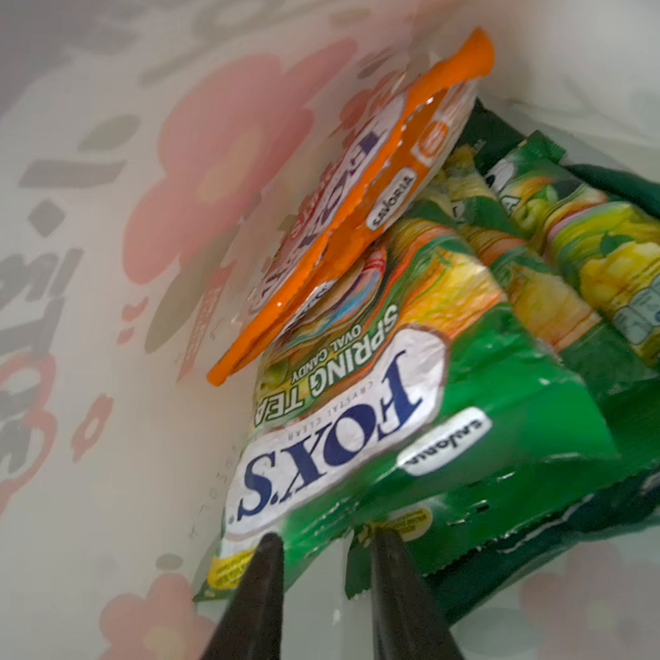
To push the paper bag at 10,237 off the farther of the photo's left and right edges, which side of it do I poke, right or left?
left
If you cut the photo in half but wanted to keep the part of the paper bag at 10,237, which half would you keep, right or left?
left
